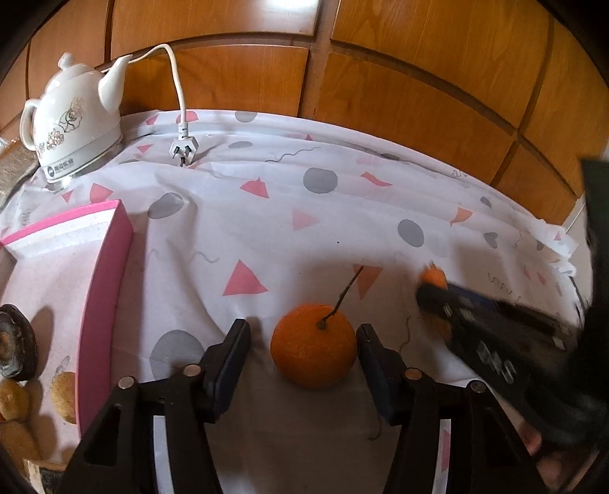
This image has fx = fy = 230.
From where the picture was taken, the tangerine near (x=313, y=345) is about 3.6 inches away.
The scene depth at the spot at pixel (x=478, y=191) is 12.2 inches.
Weighing the spot at pixel (x=179, y=313) against the spot at pixel (x=399, y=190) for camera distance, the nearer is the spot at pixel (x=179, y=313).
The distance from the camera to the spot at pixel (x=290, y=83) is 10.4 inches.
